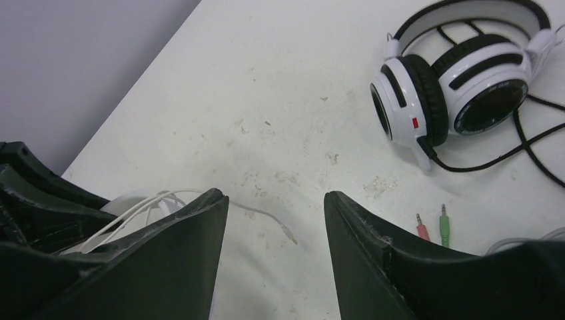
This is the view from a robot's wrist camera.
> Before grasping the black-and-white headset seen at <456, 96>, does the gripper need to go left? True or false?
false
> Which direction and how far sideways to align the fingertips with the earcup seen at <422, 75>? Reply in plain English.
In the left-right direction, the earcup seen at <422, 75> is displaced from the claw by 13.2 cm to the right.
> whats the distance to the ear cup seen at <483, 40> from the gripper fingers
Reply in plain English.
The ear cup seen at <483, 40> sits 24.2 cm from the gripper's fingertips.
